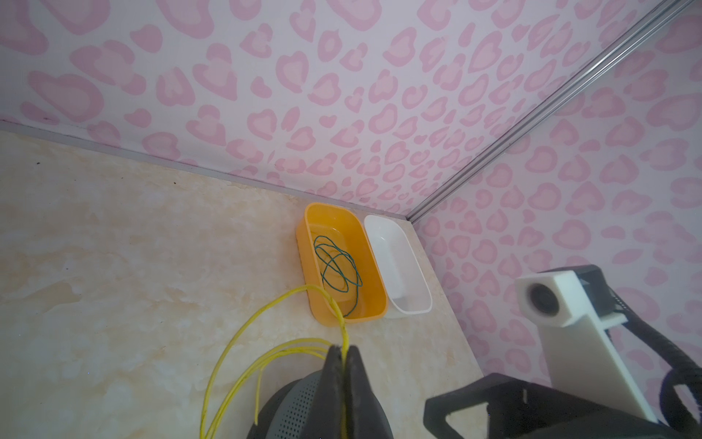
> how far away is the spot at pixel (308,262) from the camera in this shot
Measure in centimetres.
Roughly 47.2 cm
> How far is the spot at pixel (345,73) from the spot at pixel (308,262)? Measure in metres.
Roughly 0.337 m
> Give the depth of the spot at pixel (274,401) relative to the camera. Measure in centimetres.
Roughly 34.5 cm
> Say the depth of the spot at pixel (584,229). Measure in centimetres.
Roughly 60.6 cm
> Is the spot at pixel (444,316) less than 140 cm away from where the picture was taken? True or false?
True
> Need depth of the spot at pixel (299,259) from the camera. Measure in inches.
Roughly 20.1 in
